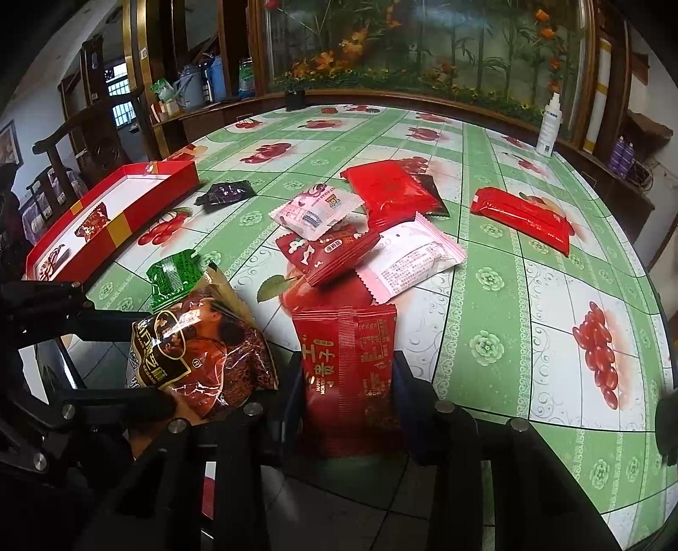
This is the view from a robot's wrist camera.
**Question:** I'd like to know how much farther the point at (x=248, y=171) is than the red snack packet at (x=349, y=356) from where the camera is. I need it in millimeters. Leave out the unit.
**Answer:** 194

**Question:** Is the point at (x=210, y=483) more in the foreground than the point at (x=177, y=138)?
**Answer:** Yes.

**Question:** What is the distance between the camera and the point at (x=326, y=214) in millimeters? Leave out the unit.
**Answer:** 171

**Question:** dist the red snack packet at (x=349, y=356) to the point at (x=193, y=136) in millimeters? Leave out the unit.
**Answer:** 1928

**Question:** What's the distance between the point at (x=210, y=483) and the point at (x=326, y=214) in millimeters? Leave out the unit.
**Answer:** 173

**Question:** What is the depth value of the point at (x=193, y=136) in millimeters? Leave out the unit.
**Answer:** 1316

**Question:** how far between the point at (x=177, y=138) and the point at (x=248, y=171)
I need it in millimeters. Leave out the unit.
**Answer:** 2087

